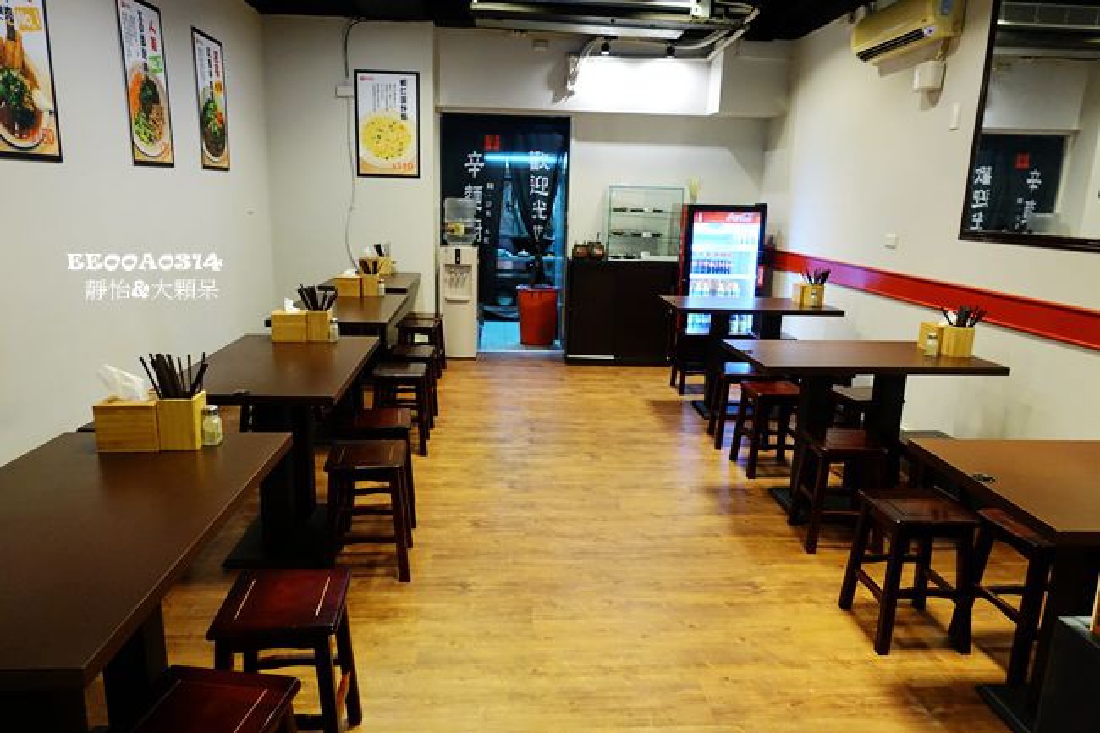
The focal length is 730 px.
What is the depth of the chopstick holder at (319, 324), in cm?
338.1
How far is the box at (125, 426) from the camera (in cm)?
192.9
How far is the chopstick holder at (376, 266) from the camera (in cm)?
595.4
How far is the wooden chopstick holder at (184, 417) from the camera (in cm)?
193.2
